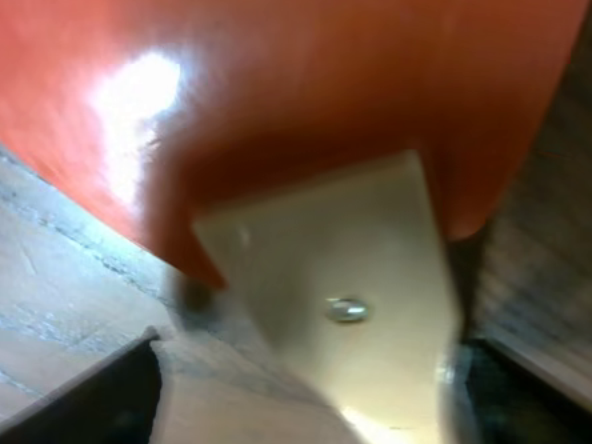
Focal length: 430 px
Query: What depth would a depth sensor at the camera report for the spot at (296, 222)?
Result: About 7.1 centimetres.
Query: Could you tell me how far apart the spot at (44, 415) and the spot at (127, 320) really are?
Result: About 4.2 centimetres.
Query: Which is at less depth: the spot at (354, 370) or the spot at (300, 214)?
Result: The spot at (300, 214).
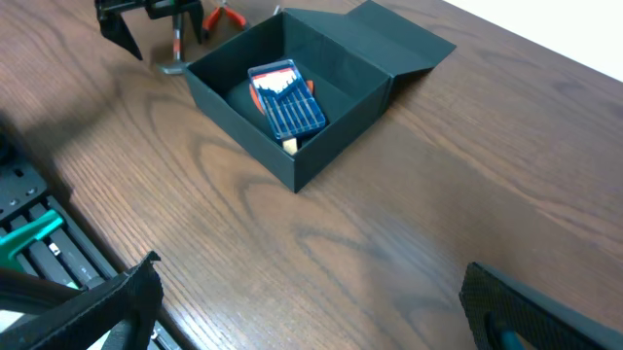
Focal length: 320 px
Query: What depth would a depth sensor at the camera report for the spot at (298, 227)?
Result: About 37.5 centimetres.
Query: Could you tell me how far apart the spot at (85, 143) and the spot at (298, 227) really are?
Result: About 31.1 centimetres.
Query: Which is at less depth: the spot at (549, 291) or the spot at (85, 143)?
Result: The spot at (549, 291).
